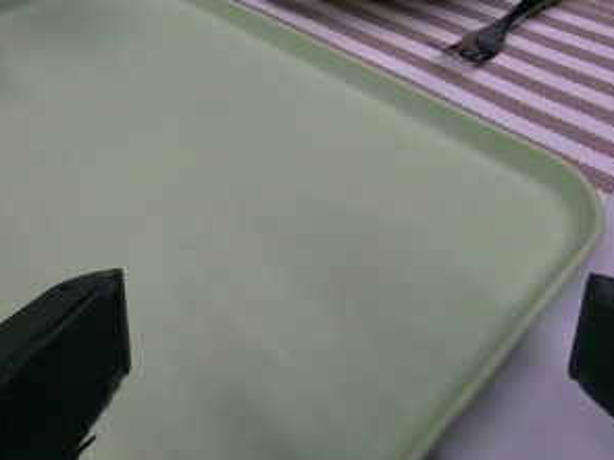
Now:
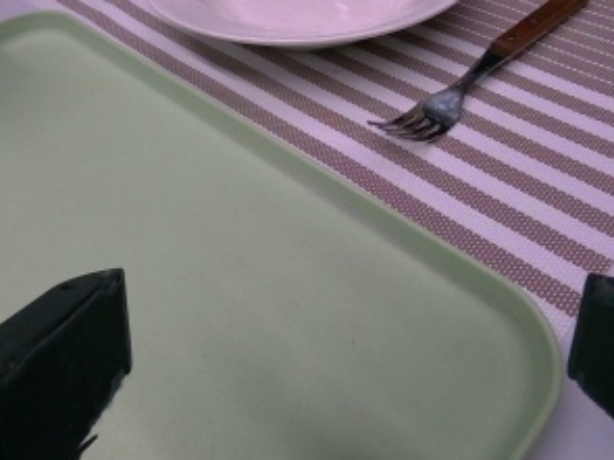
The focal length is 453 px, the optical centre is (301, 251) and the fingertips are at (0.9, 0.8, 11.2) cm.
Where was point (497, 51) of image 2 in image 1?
out of view
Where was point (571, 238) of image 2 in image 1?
[604, 137]
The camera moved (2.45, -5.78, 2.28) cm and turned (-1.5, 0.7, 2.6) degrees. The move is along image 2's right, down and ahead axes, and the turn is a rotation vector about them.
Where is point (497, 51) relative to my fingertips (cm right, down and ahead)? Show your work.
Same point in image 1: out of view, so can't triangulate
Depth ≈ 24.6 cm
Right of the camera ≈ 10.7 cm
Down from the camera ≈ -11.0 cm
Offset = (right, down, depth) − fingertips = (10.7, -11.0, 24.6) − (0.9, 0.8, 11.2) = (9.8, -11.8, 13.4) cm
Between the fingers? no
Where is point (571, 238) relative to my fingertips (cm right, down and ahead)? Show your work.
Same point in image 1: (604, 137)
Lens distortion: small
Corrected for the turn = (604, 137) rotated by (1.5, -0.7, -2.6) degrees = (593, 112)
Parallax in y = 112 − 238 = -126 px
Pixels from centre = 112 − 251 = -139 px
Depth = (focal length × move down − pixels from centre × move ahead) ÷ parallax = (453 × (-5.78) − (-139) × 2.28) ÷ (-126) = (-2618.34 − (-316.92)) ÷ (-126) = -2301.42 ÷ (-126) = 18.3 cm
Right of the camera = (x − centre x) × depth ÷ focal length = (571 − 301) × 18.3 ÷ 453 = 10.9 cm
Down from the camera = (y − centre y) × depth ÷ focal length = (238 − 251) × 18.3 ÷ 453 = -0.5 cm
Offset = (right, down, depth) − fingertips = (10.9, -0.5, 18.3) − (0.9, 0.8, 11.2) = (10.0, -1.3, 7.1) cm
Between the fingers? no
